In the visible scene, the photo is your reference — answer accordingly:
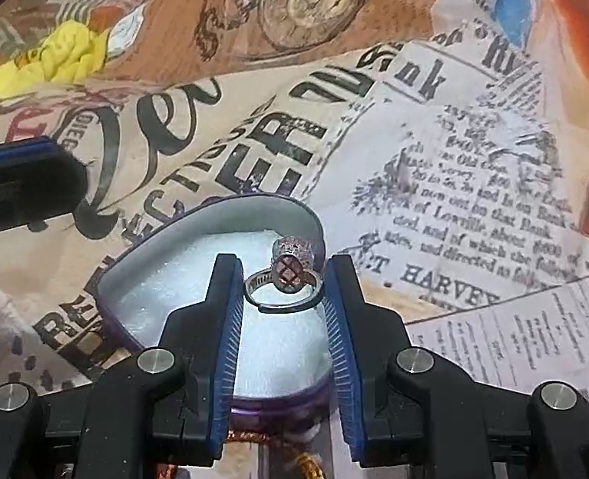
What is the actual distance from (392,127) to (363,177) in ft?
0.127

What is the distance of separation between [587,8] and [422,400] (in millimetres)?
591

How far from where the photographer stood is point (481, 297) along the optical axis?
207 mm

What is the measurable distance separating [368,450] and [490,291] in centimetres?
15.7

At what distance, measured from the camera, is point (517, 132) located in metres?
0.262

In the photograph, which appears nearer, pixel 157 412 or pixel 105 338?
pixel 157 412

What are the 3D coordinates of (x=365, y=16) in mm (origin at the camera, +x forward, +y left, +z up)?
(448, -76, 228)

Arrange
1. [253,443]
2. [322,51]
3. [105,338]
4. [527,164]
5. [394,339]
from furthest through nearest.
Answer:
1. [322,51]
2. [527,164]
3. [105,338]
4. [253,443]
5. [394,339]

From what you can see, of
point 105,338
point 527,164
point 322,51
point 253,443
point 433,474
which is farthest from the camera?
point 322,51

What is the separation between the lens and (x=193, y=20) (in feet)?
1.754

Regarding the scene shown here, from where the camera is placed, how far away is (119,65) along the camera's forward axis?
1.837 ft

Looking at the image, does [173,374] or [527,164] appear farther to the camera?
[527,164]

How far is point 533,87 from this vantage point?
33.6cm

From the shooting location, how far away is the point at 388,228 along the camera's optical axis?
23.7 centimetres

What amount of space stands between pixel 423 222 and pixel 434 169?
38mm

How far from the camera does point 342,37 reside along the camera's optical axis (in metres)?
0.453

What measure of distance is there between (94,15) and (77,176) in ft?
2.861

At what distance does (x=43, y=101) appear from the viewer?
358 mm

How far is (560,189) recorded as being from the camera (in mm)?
234

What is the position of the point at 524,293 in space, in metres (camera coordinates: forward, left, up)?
(0.205, -0.108, -0.029)

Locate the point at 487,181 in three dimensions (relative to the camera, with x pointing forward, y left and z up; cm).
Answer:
(24.2, -10.5, 2.9)

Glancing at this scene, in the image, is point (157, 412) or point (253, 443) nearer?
point (157, 412)

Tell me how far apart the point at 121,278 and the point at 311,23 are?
1.327ft
